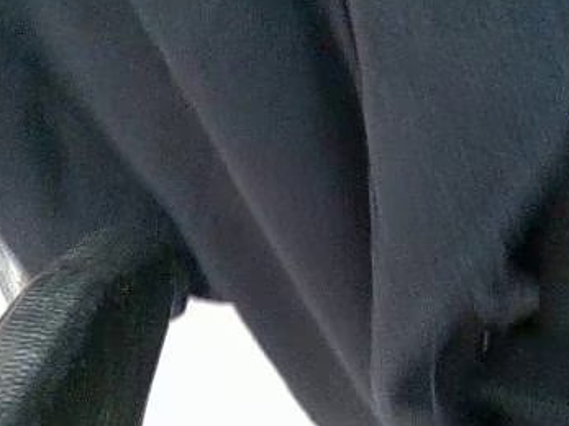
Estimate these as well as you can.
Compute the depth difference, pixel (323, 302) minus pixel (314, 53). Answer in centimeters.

~2.4 cm

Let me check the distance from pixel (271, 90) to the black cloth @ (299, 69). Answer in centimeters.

~0.5 cm

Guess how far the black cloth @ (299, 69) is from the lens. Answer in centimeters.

~9.0 cm

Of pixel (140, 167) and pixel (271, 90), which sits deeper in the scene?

pixel (140, 167)

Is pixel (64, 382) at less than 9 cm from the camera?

yes

